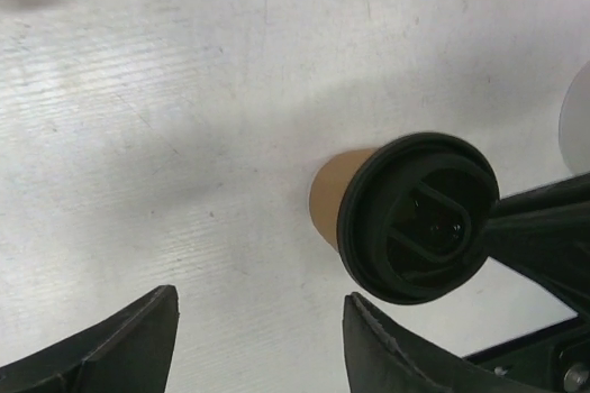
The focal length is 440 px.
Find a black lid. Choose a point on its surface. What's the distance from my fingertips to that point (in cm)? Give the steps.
Where the fingertips would meet: pixel (258, 299), depth ≈ 14.9 cm
Black lid: pixel (416, 204), depth ≈ 20.8 cm
Ahead = object depth − fingertip depth = 20.8 − 14.9 = 5.9 cm
Right of the fingertips ≈ 7.3 cm
Down from the fingertips ≈ -3.8 cm
Distance = √(ahead² + right² + down²) = √(5.9² + 7.3² + (-3.8)²) = 10.1 cm
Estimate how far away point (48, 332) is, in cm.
27.7
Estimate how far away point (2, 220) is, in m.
0.253
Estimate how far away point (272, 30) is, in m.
0.266
